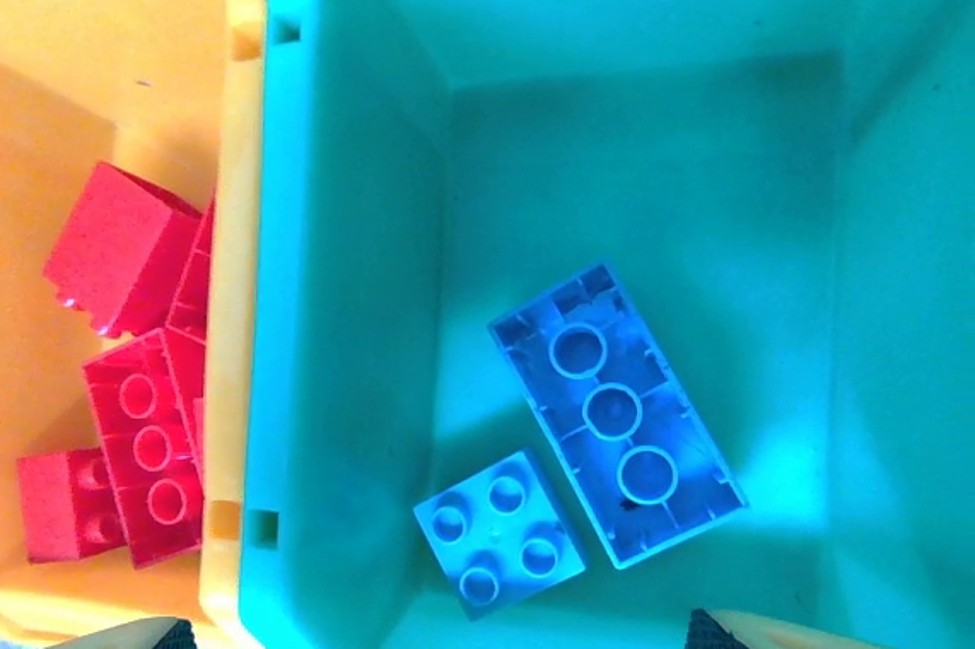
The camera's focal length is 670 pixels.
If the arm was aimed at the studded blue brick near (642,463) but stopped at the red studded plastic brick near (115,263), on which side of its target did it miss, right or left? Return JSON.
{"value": "left"}

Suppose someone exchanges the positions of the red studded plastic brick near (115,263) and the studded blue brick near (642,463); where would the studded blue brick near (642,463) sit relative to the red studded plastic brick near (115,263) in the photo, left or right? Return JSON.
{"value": "left"}

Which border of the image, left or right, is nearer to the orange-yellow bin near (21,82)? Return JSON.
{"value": "left"}

